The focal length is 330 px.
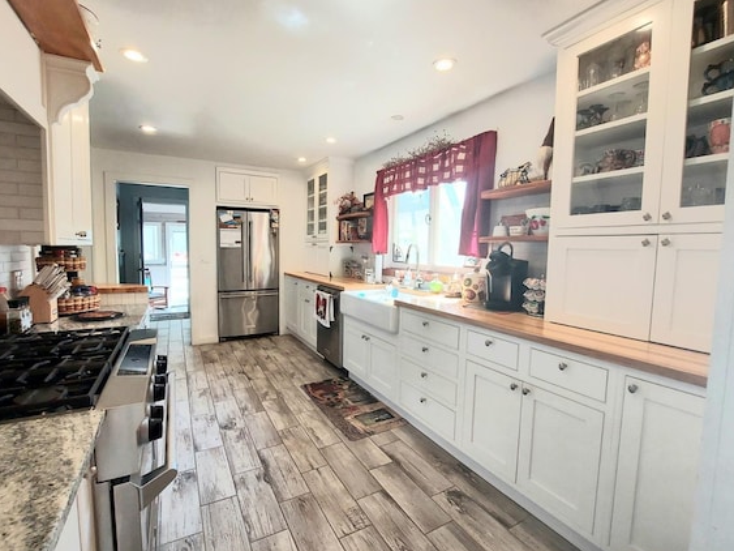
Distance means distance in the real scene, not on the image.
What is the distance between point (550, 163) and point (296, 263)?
3537 millimetres

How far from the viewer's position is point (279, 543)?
1.45m

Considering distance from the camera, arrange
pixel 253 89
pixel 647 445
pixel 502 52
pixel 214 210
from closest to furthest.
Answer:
pixel 647 445, pixel 502 52, pixel 253 89, pixel 214 210

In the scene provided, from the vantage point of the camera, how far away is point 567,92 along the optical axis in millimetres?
1741

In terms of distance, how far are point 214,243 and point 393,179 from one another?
247cm

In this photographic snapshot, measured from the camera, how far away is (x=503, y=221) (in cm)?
236

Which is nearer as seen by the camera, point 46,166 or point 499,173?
point 46,166

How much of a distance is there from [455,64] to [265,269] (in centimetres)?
338

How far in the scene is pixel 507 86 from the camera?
7.43ft

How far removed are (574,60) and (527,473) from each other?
202 centimetres

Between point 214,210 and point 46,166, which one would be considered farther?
point 214,210

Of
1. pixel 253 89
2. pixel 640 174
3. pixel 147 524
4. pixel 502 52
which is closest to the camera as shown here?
pixel 147 524

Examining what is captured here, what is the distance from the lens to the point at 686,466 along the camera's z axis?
1181 mm

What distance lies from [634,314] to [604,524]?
85 centimetres

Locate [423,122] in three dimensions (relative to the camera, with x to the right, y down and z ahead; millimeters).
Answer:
(469, -1313, 2875)

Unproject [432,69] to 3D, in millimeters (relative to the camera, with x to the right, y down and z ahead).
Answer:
(384, -1233, 2014)

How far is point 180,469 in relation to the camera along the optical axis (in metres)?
1.89

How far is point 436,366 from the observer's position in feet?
7.01

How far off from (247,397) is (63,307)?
1.46 m

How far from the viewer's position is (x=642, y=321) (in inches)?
58.5

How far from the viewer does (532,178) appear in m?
2.09

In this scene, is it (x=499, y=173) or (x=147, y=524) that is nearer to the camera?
(x=147, y=524)

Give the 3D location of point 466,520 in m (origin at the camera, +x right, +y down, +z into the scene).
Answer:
(0.46, 1.16, 1.63)
